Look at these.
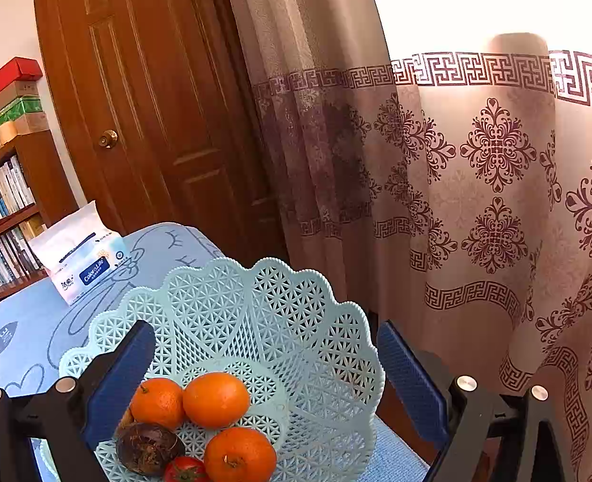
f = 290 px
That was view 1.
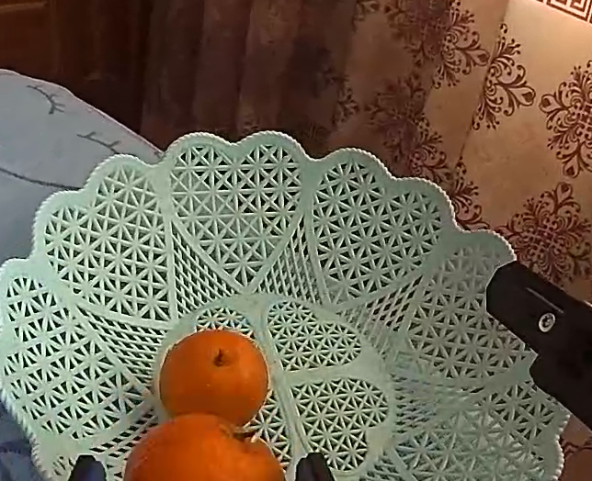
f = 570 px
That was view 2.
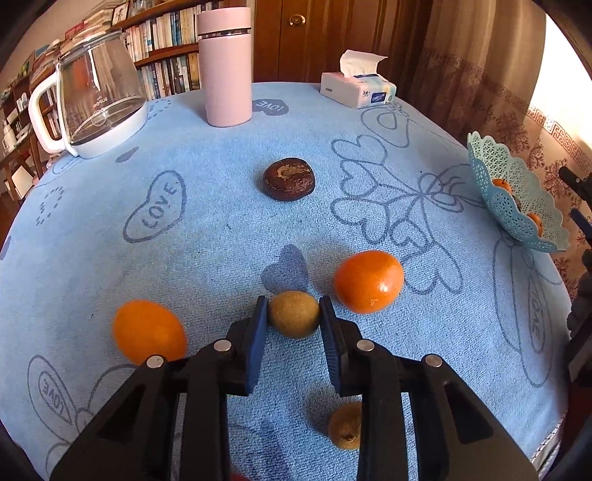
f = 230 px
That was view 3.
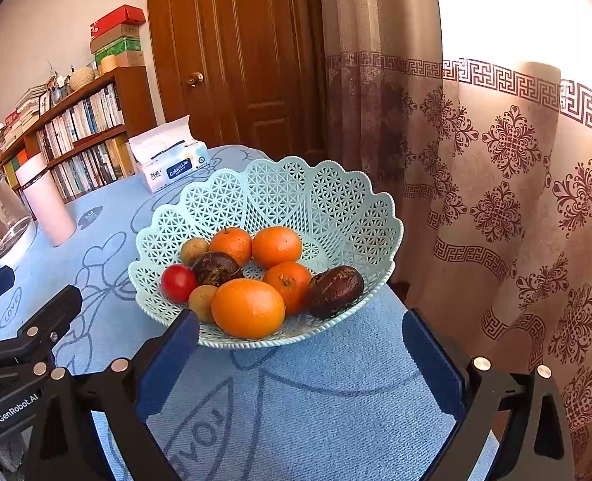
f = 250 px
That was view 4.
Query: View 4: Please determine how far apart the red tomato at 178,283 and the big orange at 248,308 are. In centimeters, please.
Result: 6.3
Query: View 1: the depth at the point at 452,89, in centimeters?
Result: 32.6
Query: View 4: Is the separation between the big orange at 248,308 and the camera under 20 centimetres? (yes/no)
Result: Yes
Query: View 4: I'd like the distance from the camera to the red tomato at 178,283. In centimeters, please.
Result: 16.3
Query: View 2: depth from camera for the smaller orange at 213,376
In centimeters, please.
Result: 18.8
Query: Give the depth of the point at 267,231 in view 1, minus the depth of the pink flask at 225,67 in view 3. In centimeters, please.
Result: 104.5
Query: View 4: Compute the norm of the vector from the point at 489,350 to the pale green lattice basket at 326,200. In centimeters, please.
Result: 43.5
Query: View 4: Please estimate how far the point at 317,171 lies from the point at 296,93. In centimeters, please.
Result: 95.9
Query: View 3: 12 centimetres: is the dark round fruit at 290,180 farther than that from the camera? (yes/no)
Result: Yes
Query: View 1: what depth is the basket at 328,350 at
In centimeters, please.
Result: 17.1
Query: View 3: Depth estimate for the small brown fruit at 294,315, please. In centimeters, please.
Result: 10.7
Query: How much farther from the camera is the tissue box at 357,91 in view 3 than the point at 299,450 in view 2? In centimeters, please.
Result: 9.3
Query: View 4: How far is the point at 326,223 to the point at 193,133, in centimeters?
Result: 110.6
